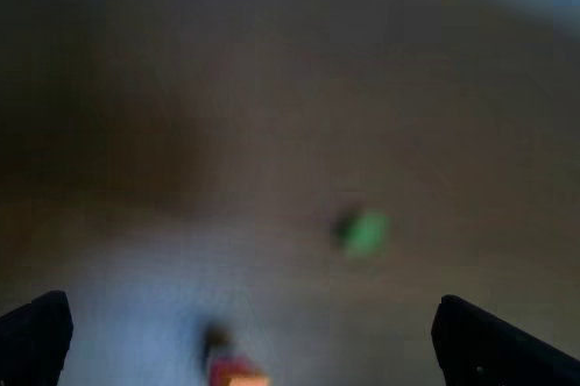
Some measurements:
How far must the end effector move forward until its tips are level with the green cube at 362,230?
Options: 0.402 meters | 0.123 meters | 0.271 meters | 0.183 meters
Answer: 0.271 meters
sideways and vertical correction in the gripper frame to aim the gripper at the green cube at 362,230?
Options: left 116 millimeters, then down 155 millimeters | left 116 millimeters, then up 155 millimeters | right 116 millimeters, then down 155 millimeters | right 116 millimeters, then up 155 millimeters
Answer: right 116 millimeters, then down 155 millimeters
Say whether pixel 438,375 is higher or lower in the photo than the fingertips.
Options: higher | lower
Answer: lower
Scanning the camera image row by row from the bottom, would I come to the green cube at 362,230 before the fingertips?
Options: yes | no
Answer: no
